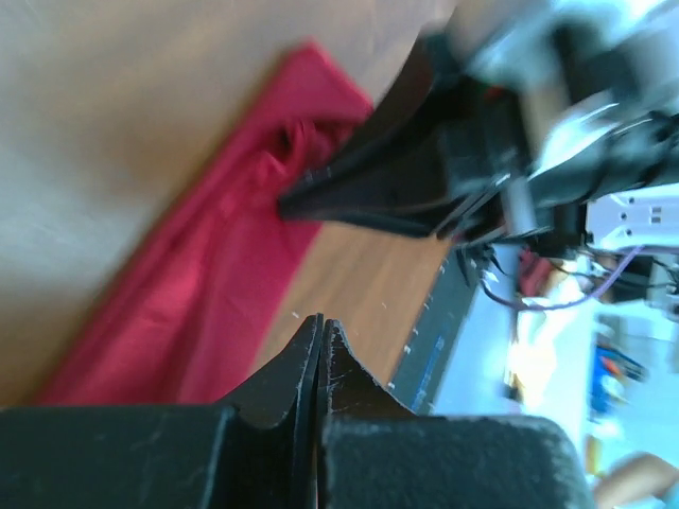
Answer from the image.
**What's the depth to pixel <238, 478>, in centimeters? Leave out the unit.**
4.2

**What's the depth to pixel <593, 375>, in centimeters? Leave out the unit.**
255.8

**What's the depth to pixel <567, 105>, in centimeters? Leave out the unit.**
10.5

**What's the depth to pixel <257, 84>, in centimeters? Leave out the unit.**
21.3

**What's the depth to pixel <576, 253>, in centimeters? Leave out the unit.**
50.0

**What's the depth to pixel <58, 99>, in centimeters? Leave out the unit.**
13.7

